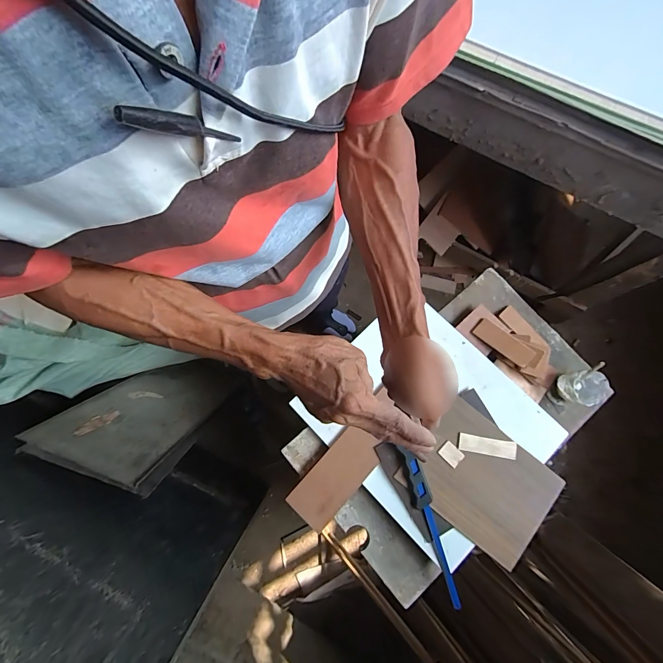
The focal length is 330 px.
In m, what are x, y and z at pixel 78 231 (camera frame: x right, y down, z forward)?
(-0.155, -0.061, 0.203)

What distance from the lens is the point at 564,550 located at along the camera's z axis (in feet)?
2.373

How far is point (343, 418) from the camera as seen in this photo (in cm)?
31.2

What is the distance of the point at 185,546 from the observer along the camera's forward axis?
0.601 m

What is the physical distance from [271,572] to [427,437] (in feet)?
3.427

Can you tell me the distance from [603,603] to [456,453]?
1.330 feet

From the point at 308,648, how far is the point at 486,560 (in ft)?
1.834

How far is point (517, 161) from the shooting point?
74.7cm

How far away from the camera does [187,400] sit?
0.963m

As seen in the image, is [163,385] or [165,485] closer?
[165,485]

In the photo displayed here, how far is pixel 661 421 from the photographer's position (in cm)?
125.6

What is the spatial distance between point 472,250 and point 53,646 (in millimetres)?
1291

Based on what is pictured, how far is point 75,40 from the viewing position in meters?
0.121

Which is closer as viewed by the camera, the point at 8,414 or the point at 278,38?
the point at 278,38

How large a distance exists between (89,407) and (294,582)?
813mm

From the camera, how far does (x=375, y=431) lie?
1.055 ft

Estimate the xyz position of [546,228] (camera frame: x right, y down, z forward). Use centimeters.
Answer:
(81.3, -38.9, 125.4)

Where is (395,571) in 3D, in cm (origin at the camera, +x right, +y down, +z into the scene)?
(11.3, 42.2, 58.6)

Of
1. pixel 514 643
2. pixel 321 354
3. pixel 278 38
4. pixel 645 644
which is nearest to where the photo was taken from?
pixel 278 38

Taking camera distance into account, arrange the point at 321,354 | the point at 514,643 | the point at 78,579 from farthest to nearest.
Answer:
the point at 514,643 → the point at 78,579 → the point at 321,354

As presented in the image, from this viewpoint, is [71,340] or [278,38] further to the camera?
[71,340]

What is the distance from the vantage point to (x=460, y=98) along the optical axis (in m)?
0.693

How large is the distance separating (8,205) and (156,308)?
0.414 ft
